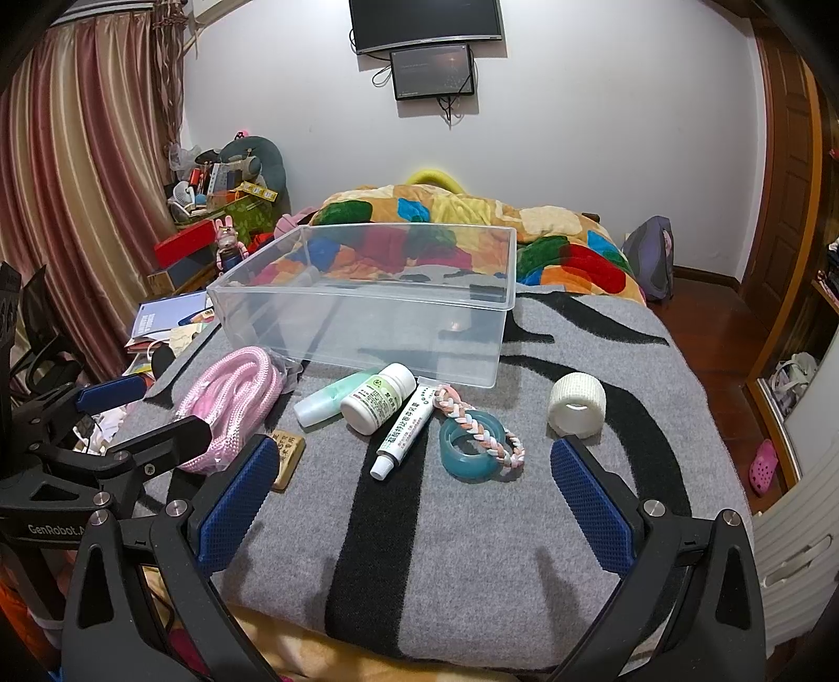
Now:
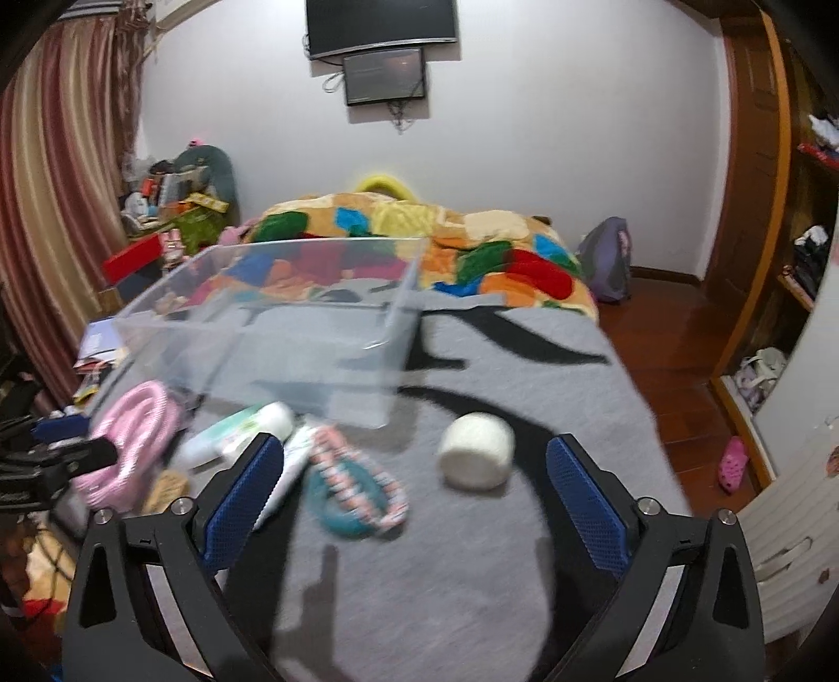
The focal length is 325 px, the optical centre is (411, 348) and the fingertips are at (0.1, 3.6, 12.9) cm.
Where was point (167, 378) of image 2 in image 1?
[263, 346]
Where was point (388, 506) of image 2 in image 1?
[513, 448]
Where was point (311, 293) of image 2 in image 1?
[380, 278]
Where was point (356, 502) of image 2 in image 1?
[489, 444]
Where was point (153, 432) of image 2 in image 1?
[259, 394]
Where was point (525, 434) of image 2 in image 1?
[612, 394]
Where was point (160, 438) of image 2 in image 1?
[266, 400]
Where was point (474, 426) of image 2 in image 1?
[581, 381]
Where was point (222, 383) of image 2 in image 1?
[325, 351]
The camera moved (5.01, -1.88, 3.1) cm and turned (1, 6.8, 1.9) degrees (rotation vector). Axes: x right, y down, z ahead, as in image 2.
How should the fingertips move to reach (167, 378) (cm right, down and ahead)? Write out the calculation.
In image 1: (263, 346)
Lens distortion: too large to triangulate
Estimated depth: about 23.1 cm
Right of the camera: about -22.0 cm
Down from the camera: about 2.7 cm
Offset = (right, down, depth) - fingertips = (-22.0, 2.7, 23.1) - (0.1, 3.6, 12.9) = (-22.1, -0.9, 10.2) cm
Is that point where the fingertips would close? no
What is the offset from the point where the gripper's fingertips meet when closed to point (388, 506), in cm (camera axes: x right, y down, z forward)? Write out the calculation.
In image 1: (513, 448)
Lens distortion: too large to triangulate
Estimated depth: about 14.8 cm
Right of the camera: about -1.1 cm
Down from the camera: about 7.9 cm
Offset = (right, down, depth) - fingertips = (-1.1, 7.9, 14.8) - (0.1, 3.6, 12.9) = (-1.2, 4.3, 1.9) cm
Is that point where the fingertips would close? no
